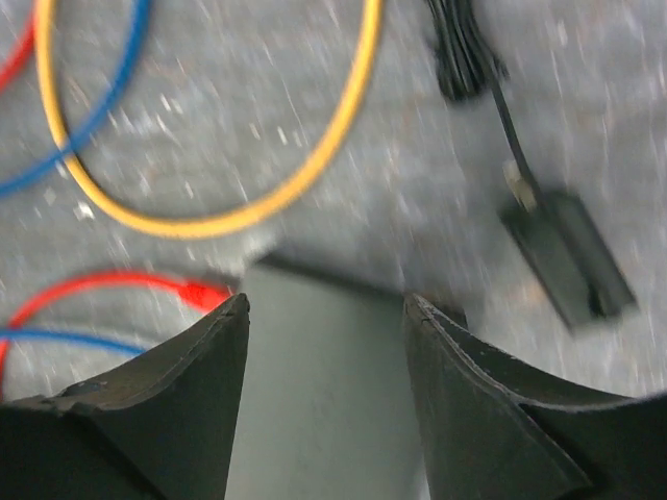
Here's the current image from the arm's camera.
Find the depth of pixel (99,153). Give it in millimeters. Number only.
230
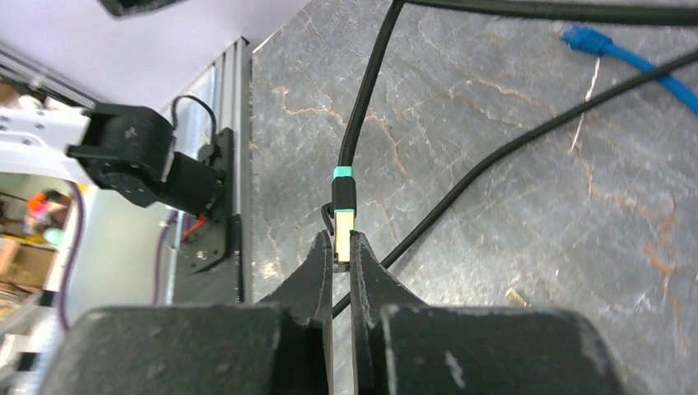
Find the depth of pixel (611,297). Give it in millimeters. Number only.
182
